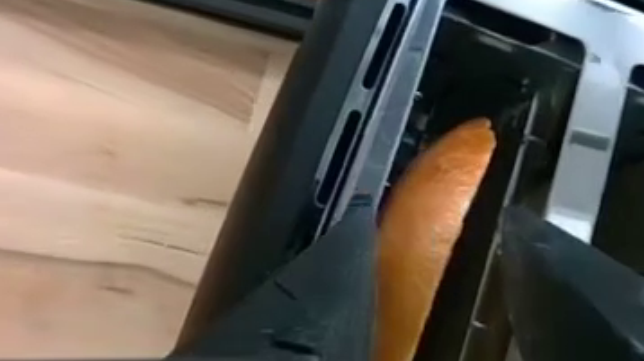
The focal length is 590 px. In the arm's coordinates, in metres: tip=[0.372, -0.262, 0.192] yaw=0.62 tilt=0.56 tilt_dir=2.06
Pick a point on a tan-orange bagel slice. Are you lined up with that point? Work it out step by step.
Tan-orange bagel slice: at (432, 193)
Spot straight below the gripper: (441, 241)
Gap right in the image ≈ -0.001 m
Gap up in the image ≈ 0.011 m
Image right, in the arm's axes = (cos(yaw), sin(yaw)) = (cos(0.62), sin(0.62)) = (0.814, 0.581)
Image up, in the arm's axes = (-sin(yaw), cos(yaw)) = (-0.581, 0.814)
Move = gap right × image right + gap up × image up = -0.001 × (0.814, 0.581) + 0.011 × (-0.581, 0.814) = (-0.007, 0.008) m
Goal = tip + move = (0.372, -0.262) + (-0.007, 0.008) = (0.365, -0.254) m
Length of the move = √((-0.007)² + 0.008²) = 0.011 m
Lined up (within 0.02 m)? 0.011 < 0.02, so yes
